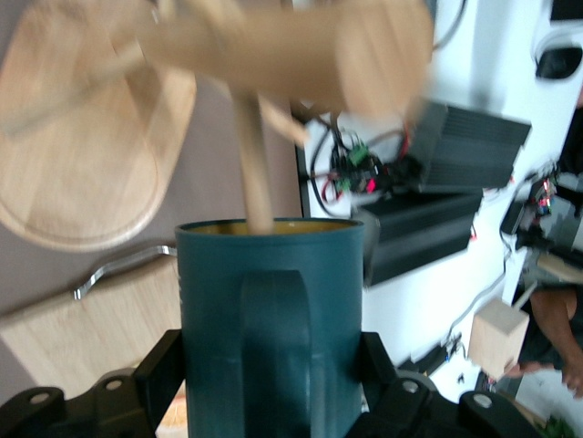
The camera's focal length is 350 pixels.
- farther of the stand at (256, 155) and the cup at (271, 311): The stand
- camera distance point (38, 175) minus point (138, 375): 6.4 inches
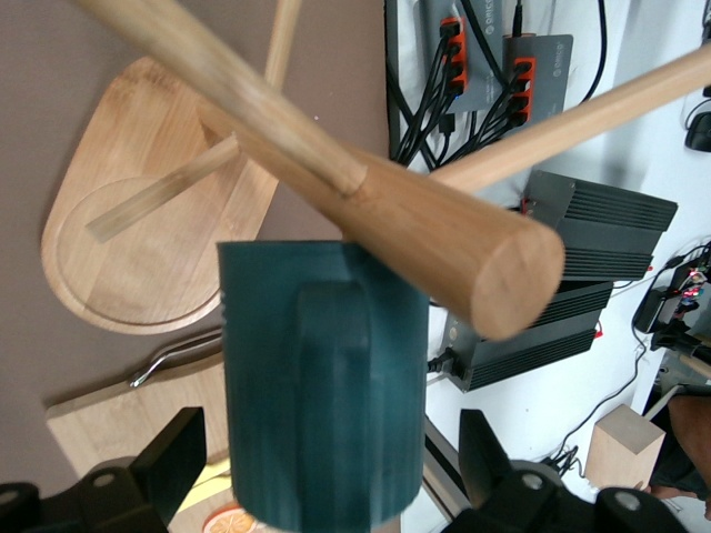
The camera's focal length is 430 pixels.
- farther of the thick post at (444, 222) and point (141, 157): Point (141, 157)
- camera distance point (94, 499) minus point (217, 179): -8.9 inches
